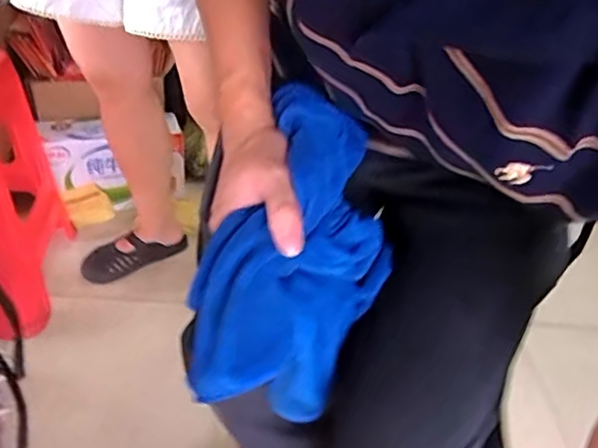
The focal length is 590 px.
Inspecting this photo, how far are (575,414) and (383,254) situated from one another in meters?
0.947

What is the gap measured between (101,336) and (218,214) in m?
0.821

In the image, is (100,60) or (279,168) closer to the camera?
(279,168)

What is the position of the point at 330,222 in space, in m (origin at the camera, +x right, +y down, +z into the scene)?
(0.024, -0.001, 0.455)

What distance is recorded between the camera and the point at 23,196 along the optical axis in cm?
121.1

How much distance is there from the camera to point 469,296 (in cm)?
42.4

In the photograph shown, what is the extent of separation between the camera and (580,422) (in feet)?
3.862

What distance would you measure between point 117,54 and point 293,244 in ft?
2.666

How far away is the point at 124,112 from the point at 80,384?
520 millimetres

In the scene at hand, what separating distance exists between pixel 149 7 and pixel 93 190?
669 mm

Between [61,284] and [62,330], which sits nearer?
[62,330]

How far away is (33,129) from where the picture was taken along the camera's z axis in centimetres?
130.9

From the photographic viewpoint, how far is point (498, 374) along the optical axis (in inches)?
17.07

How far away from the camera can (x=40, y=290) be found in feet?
3.822

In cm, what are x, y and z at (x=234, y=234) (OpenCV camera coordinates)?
(-4.6, 0.7, 42.1)

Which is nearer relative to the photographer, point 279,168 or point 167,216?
point 279,168

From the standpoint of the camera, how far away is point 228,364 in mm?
390

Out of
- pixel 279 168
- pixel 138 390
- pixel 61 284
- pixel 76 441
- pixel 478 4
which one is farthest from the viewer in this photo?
pixel 61 284

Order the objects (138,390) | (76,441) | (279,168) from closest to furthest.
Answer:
1. (279,168)
2. (76,441)
3. (138,390)

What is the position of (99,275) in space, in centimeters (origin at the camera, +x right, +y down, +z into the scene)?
(-43.1, 11.2, 126.4)

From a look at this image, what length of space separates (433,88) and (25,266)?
1.054m

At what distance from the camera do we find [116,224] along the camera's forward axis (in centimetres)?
145.0

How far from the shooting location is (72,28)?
1.013 metres
